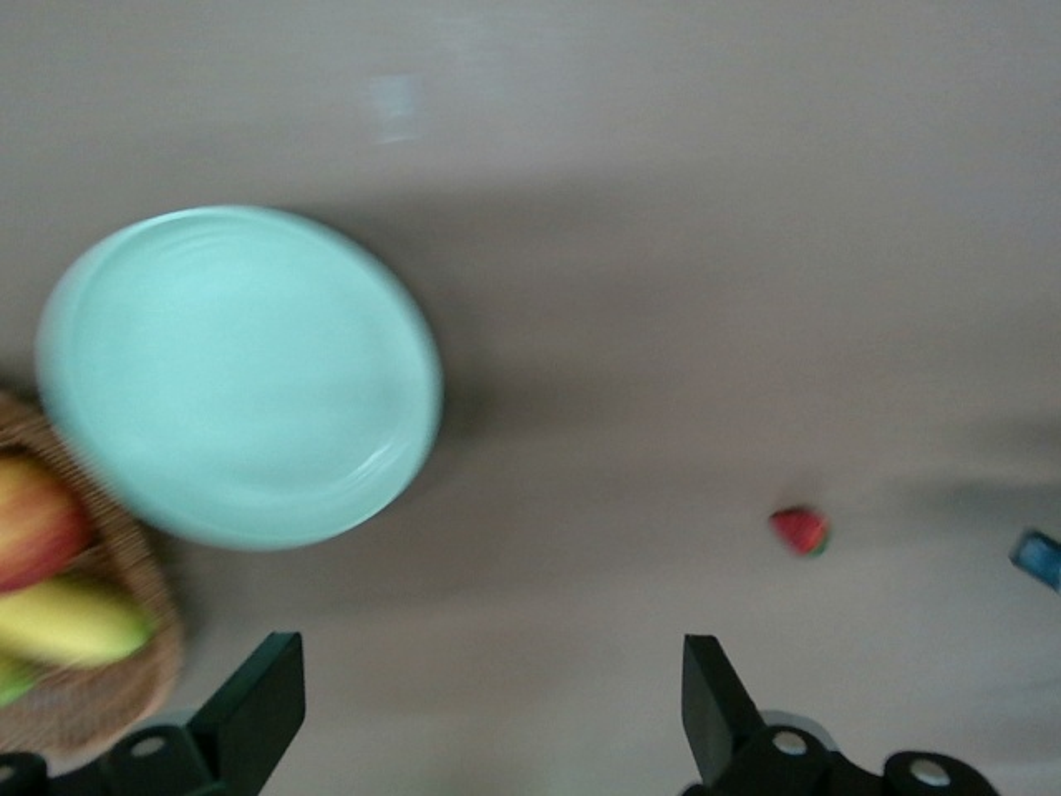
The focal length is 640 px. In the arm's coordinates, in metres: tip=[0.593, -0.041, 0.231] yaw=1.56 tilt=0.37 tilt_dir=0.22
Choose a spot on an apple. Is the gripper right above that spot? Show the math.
Apple: at (27, 521)
Where the gripper would land: (480, 339)
Offset right in the picture ≈ -0.244 m
Offset up in the picture ≈ -0.071 m
Picture right, in the arm's axes = (cos(yaw), sin(yaw)) = (cos(1.56), sin(1.56)) = (0.011, 1.000)
Picture up, in the arm's axes = (-sin(yaw), cos(yaw)) = (-1.000, 0.011)
Move = offset right × picture right + offset up × picture up = -0.244 × (0.011, 1.000) + (-0.071) × (-1.000, 0.011) = (0.068, -0.245) m
Target = tip + move = (0.593, -0.041) + (0.068, -0.245) = (0.661, -0.286) m
Length of the move = √(0.068² + (-0.245)²) = 0.254 m
Lined up (within 0.02 m)? 0.254 ≥ 0.02, so no
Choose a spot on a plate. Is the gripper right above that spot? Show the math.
Plate: at (242, 373)
Where the gripper would land: (480, 339)
Offset right in the picture ≈ -0.136 m
Offset up in the picture ≈ -0.012 m
Picture right, in the arm's axes = (cos(yaw), sin(yaw)) = (cos(1.56), sin(1.56)) = (0.011, 1.000)
Picture up, in the arm's axes = (-sin(yaw), cos(yaw)) = (-1.000, 0.011)
Move = offset right × picture right + offset up × picture up = -0.136 × (0.011, 1.000) + (-0.012) × (-1.000, 0.011) = (0.011, -0.136) m
Target = tip + move = (0.593, -0.041) + (0.011, -0.136) = (0.604, -0.177) m
Length of the move = √(0.011² + (-0.136)²) = 0.136 m
Lined up (within 0.02 m)? 0.136 ≥ 0.02, so no
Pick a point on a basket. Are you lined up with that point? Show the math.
Basket: at (93, 687)
Where the gripper would land: (480, 339)
Offset right in the picture ≈ -0.277 m
Offset up in the picture ≈ -0.231 m
Picture right, in the arm's axes = (cos(yaw), sin(yaw)) = (cos(1.56), sin(1.56)) = (0.011, 1.000)
Picture up, in the arm's axes = (-sin(yaw), cos(yaw)) = (-1.000, 0.011)
Move = offset right × picture right + offset up × picture up = -0.277 × (0.011, 1.000) + (-0.231) × (-1.000, 0.011) = (0.228, -0.280) m
Target = tip + move = (0.593, -0.041) + (0.228, -0.280) = (0.821, -0.321) m
Length of the move = √(0.228² + (-0.280)²) = 0.361 m
Lined up (within 0.02 m)? 0.361 ≥ 0.02, so no
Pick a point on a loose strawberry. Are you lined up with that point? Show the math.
Loose strawberry: at (801, 528)
Where the gripper would land: (480, 339)
Offset right in the picture ≈ 0.208 m
Offset up in the picture ≈ -0.138 m
Picture right, in the arm's axes = (cos(yaw), sin(yaw)) = (cos(1.56), sin(1.56)) = (0.011, 1.000)
Picture up, in the arm's axes = (-sin(yaw), cos(yaw)) = (-1.000, 0.011)
Move = offset right × picture right + offset up × picture up = 0.208 × (0.011, 1.000) + (-0.138) × (-1.000, 0.011) = (0.140, 0.206) m
Target = tip + move = (0.593, -0.041) + (0.140, 0.206) = (0.733, 0.165) m
Length of the move = √(0.140² + 0.206²) = 0.249 m
Lined up (within 0.02 m)? 0.249 ≥ 0.02, so no
